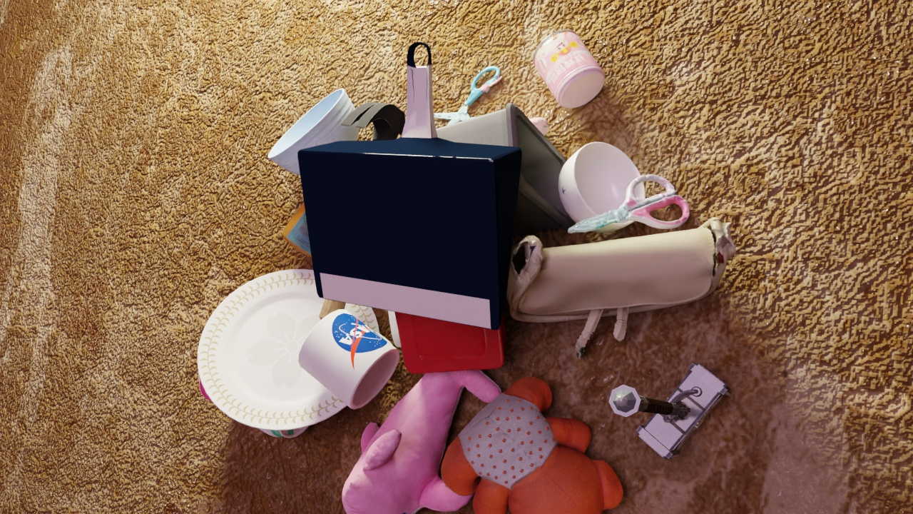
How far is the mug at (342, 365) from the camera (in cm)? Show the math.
Edges: (312, 328), (384, 386)
True span across the line of sight ≈ 11.8 cm
Span in the image = sqrt((384 - 312)^2 + (386 - 328)^2) = 92 px
Focal length ≈ 650 px
Distance = focal length * true span / span in the image = 650 * 11.8 / 92 = 83.4 cm
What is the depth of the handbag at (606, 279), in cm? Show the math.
Edges: (508, 277), (733, 256)
True span across the line of sight ≈ 24.1 cm
Span in the image = sqrt((733 - 508)^2 + (277 - 256)^2) = 226 px
Distance = focal length * true span / span in the image = 650 * 24.1 / 226 = 69.3 cm
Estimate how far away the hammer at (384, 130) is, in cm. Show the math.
Edges: (390, 103), (320, 317)
True span across the line of sight ≈ 30.6 cm
Span in the image = sqrt((390 - 320)^2 + (317 - 103)^2) = 225 px
Distance = focal length * true span / span in the image = 650 * 30.6 / 225 = 88.4 cm
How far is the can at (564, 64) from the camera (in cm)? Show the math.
Edges: (547, 36), (589, 101)
True span across the line of sight ≈ 9.9 cm
Span in the image = sqrt((589 - 547)^2 + (101 - 36)^2) = 77 px
Distance = focal length * true span / span in the image = 650 * 9.9 / 77 = 83.6 cm
